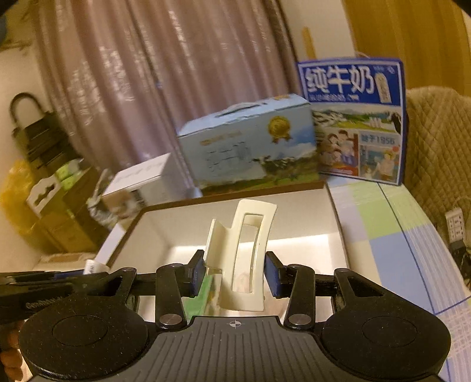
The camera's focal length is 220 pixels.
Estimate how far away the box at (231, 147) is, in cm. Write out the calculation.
Real size ≈ 27.4 cm
Opposite edges: (184, 155), (314, 135)
Size in the image = √((314 − 184)² + (155 − 135)²) = 132 px
Distance = focal length × real size / size in the image = 220 × 27.4 / 132 = 45.7 cm
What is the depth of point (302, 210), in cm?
35.4
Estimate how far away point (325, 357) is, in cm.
4.1
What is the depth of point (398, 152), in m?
0.365
